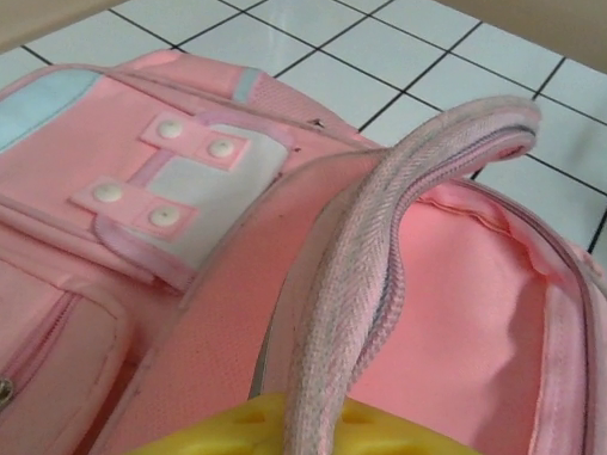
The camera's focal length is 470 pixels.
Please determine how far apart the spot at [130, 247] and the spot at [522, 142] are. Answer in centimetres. Around 16.6cm, point to point.
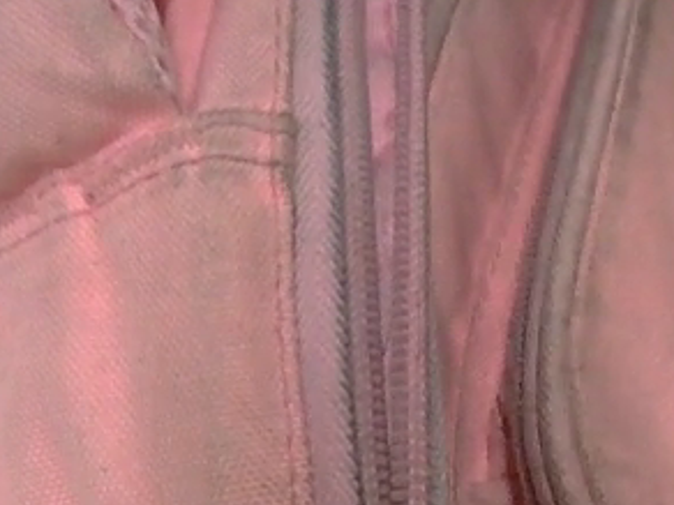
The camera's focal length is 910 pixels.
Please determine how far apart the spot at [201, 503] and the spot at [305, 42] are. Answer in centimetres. Around 6.0cm, point to point.
